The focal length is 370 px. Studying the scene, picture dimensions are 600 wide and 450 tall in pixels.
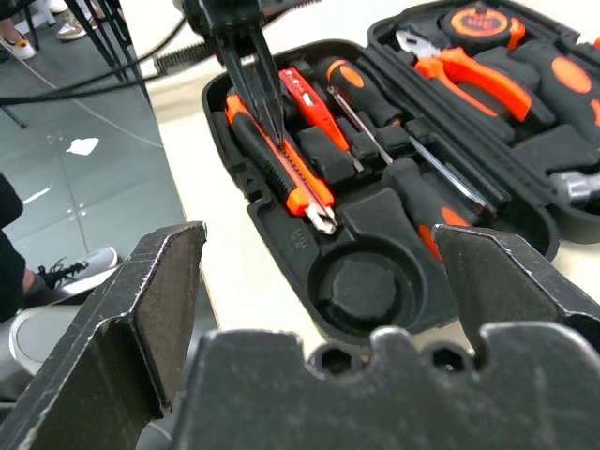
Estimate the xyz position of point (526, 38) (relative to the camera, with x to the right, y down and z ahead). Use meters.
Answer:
(0.188, -0.151, 0.303)

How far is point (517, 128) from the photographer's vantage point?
0.253 m

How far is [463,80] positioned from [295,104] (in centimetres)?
12.8

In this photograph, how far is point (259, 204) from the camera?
218mm

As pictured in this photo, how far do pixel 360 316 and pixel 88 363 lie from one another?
0.484 ft

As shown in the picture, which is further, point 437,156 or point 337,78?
point 337,78

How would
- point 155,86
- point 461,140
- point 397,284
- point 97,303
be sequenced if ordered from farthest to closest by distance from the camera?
1. point 155,86
2. point 461,140
3. point 397,284
4. point 97,303

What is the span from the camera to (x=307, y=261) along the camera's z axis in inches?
7.91

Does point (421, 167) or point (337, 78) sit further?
point (337, 78)

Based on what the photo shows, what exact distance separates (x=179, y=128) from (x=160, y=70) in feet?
0.176

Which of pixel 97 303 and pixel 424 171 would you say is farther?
pixel 424 171

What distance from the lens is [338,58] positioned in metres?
0.317

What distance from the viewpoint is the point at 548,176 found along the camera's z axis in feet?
0.728

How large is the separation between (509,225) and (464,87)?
120 millimetres

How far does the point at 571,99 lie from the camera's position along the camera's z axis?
9.68 inches

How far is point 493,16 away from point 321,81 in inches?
6.26

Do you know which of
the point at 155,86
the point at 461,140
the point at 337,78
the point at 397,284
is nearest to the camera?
the point at 397,284

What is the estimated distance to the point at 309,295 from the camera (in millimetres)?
190

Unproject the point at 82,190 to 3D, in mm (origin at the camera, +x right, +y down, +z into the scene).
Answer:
(-769, -116, 1325)

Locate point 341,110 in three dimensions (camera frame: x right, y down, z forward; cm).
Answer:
(3.4, -8.5, 28.1)

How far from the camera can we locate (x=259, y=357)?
5.0 cm

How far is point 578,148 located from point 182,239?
25.0 centimetres

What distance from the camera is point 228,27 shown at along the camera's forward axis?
9.16 inches
